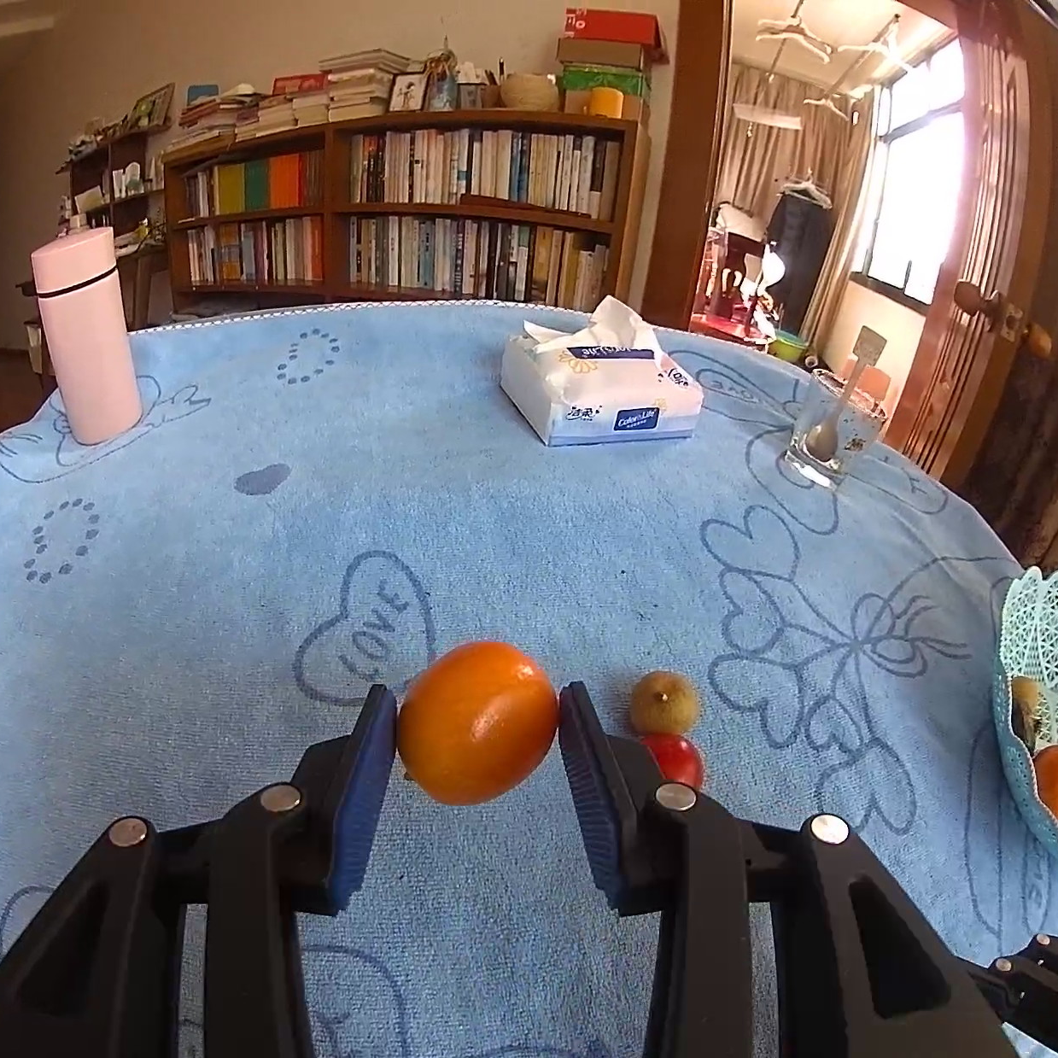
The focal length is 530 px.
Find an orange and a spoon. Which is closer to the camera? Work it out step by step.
Orange: at (480, 715), depth ≈ 11.0 cm
Spoon: at (821, 441), depth ≈ 33.1 cm
Compare the depths: 11.0 < 33.1
Closer to the camera: orange
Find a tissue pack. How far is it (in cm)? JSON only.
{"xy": [579, 394], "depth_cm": 31.1}
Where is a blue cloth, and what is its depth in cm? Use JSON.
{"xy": [77, 638], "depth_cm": 18.5}
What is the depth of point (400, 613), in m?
0.224
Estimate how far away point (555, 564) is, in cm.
25.1
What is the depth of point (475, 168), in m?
1.039
